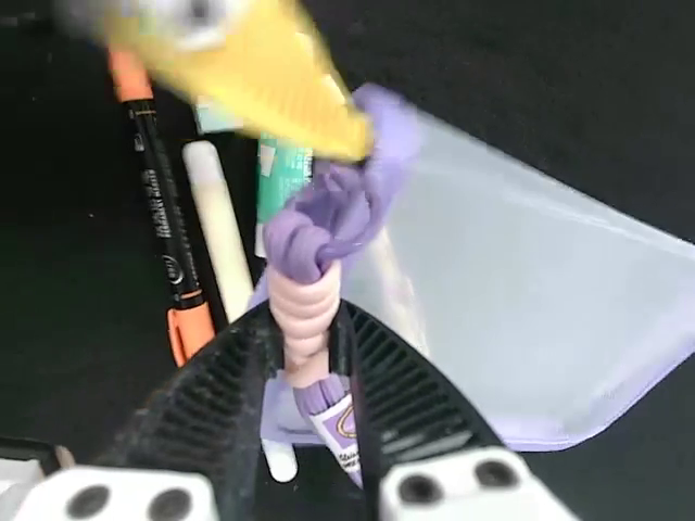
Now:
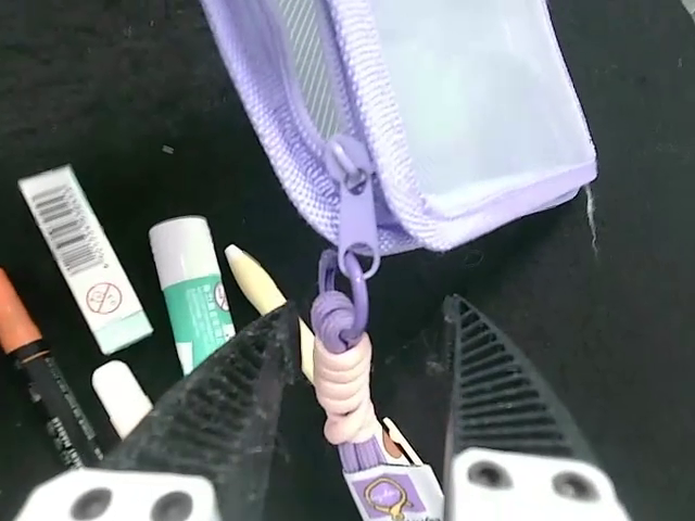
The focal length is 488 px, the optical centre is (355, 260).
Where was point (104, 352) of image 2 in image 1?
[202, 130]
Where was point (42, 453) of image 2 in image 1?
[135, 195]
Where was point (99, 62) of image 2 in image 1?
out of view
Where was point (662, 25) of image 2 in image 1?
out of view
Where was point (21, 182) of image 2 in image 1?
out of view
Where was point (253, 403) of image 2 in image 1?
on the gripper
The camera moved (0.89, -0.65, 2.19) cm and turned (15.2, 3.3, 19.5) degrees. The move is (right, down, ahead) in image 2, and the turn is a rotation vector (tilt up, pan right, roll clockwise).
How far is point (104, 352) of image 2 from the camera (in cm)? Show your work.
In image 1: (202, 130)
Lens distortion: small
Corrected for the turn = (202, 130) rotated by (-15.2, -3.3, -19.5) degrees = (161, 321)
Parallax in x = 161 - 104 = 57 px
Pixels from centre = 161 - 355 = -194 px
Depth = (focal length · move right - pixels from centre · move ahead) / parallax = (488 · 0.89 - (-194) · 2.19) / 57 = (434.32 - (-424.86)) / 57 = 859.18 / 57 = 15.1 cm
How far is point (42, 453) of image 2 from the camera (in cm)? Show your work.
In image 1: (135, 195)
Lens distortion: small
Corrected for the turn = (135, 195) rotated by (-15.2, -3.3, -19.5) degrees = (108, 409)
Parallax in x = 108 - 42 = 66 px
Pixels from centre = 108 - 355 = -247 px
Depth = (focal length · move right - pixels from centre · move ahead) / parallax = (488 · 0.89 - (-247) · 2.19) / 66 = (434.32 - (-540.93)) / 66 = 975.25 / 66 = 14.8 cm
